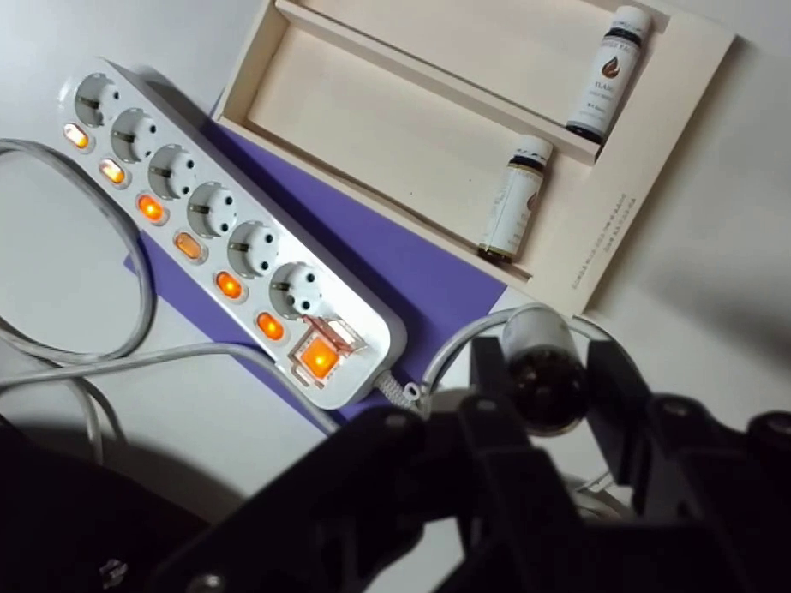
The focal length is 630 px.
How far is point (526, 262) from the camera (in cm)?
40.3
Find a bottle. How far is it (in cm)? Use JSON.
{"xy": [517, 200], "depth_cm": 38.7}
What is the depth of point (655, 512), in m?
0.125
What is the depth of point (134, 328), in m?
0.493
